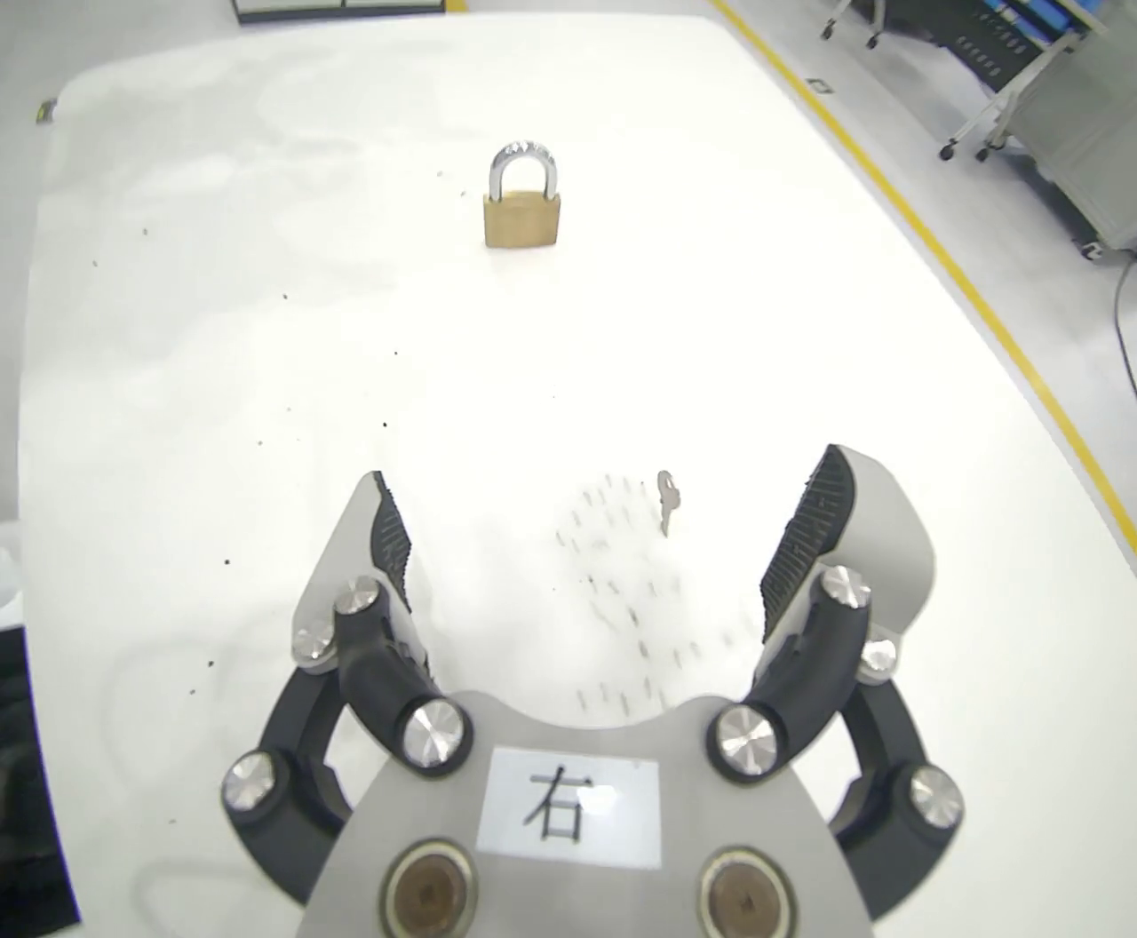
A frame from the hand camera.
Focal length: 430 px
true width of the brass padlock: 4.3cm
line length the small key at (664, 499) to the brass padlock at (523, 208): 18.4cm
